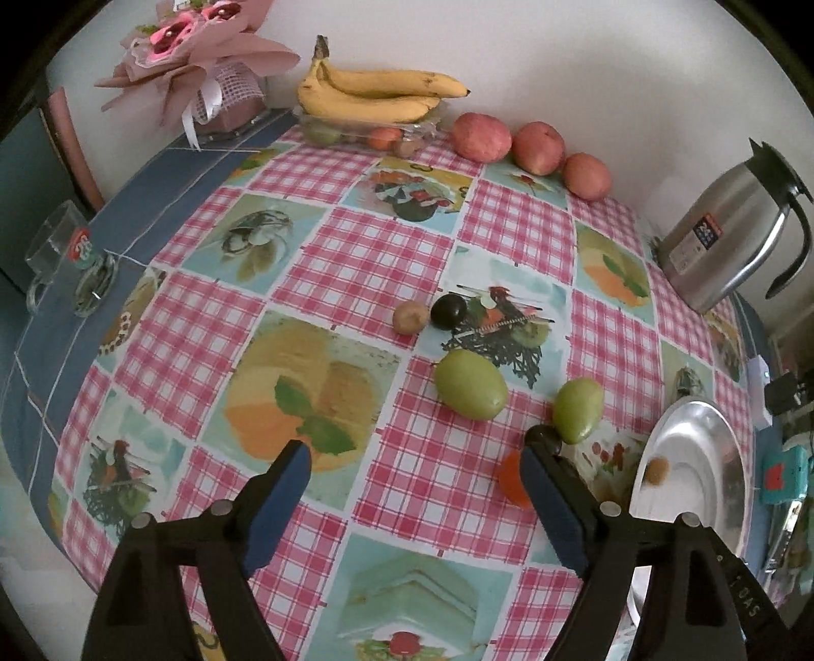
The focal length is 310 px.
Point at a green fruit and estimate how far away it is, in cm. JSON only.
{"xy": [470, 384], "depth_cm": 18.9}
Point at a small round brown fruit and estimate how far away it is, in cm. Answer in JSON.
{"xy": [411, 315], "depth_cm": 21.9}
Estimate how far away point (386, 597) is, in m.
0.156
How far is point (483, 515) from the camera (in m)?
0.188
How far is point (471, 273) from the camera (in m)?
0.268
